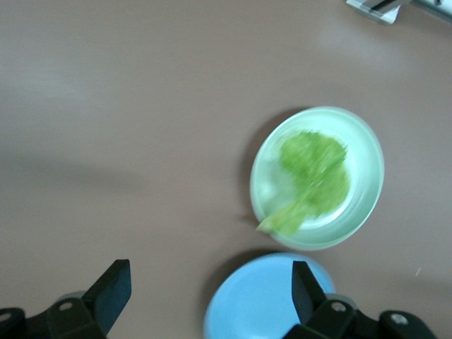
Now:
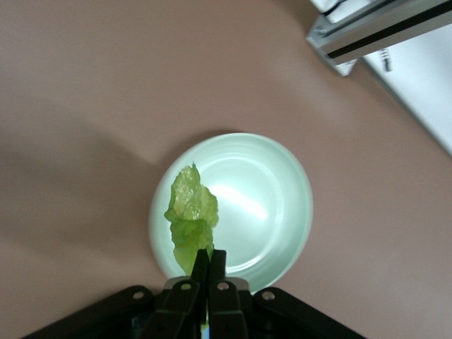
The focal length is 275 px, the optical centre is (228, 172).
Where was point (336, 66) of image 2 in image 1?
[383, 17]
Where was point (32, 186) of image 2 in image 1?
[163, 192]
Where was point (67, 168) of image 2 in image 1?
[182, 173]
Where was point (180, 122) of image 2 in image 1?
[253, 114]
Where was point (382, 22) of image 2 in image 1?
out of view
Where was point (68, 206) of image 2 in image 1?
[190, 200]
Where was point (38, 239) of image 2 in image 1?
[177, 228]
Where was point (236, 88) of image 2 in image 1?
[292, 71]
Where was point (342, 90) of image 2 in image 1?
[392, 37]
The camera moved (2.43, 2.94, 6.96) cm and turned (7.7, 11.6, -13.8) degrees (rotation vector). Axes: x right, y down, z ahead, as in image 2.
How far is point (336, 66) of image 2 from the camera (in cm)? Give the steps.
In image 1: (383, 17)
Lens distortion: small
Without the rotation = (383, 17) rotated by (-7.7, -11.6, 13.8) degrees = (334, 102)
Shift in y = 102 - 66 = 36 px
Pixels from centre = 102 - 172 = -70 px
Depth = (focal length * move down - pixels from centre * move ahead) / shift = (275 * 2.94 - (-70) * 6.96) / 36 = (808.5 - (-487.2)) / 36 = 1295.7 / 36 = 36.0 cm
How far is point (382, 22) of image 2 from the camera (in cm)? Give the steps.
In image 1: out of view, so can't triangulate
Depth by eye ~ 27.0 cm
